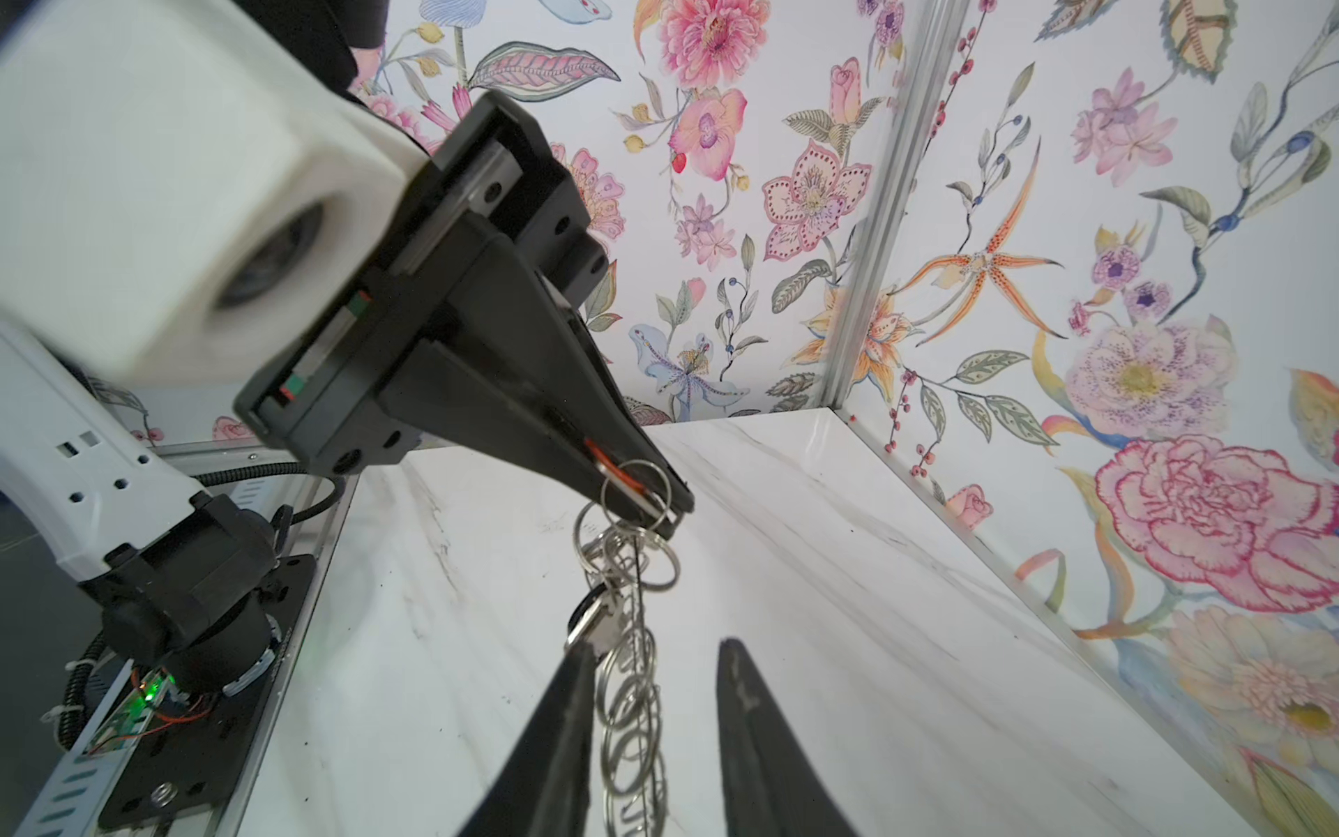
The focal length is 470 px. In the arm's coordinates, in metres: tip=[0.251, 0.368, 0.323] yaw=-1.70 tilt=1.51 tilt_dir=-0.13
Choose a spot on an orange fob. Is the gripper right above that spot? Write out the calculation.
Orange fob: at (616, 471)
Going straight down, the gripper lands: below the picture
Gap right in the picture ≈ -0.009 m
Gap up in the picture ≈ 0.038 m
Picture right, in the arm's axes = (cos(yaw), sin(yaw)) = (cos(-1.70), sin(-1.70)) = (-0.129, -0.992)
Picture up, in the arm's axes = (-sin(yaw), cos(yaw)) = (0.992, -0.129)
Move = gap right × picture right + gap up × picture up = -0.009 × (-0.129, -0.992) + 0.038 × (0.992, -0.129) = (0.039, 0.004) m
New position = tip + move = (0.251, 0.368) + (0.039, 0.004) = (0.290, 0.372) m
Length of the move = √(0.039² + 0.004²) = 0.039 m
Lined up (within 0.02 m)? 0.039 ≥ 0.02, so no
